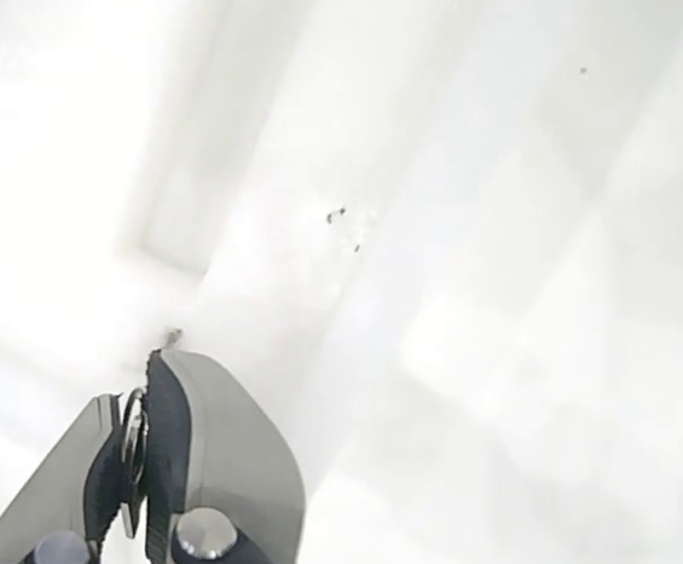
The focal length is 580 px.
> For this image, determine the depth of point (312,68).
roughly 14.8cm
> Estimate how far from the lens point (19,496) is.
roughly 8.0cm
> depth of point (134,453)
roughly 10.4cm
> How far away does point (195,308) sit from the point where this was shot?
roughly 15.4cm
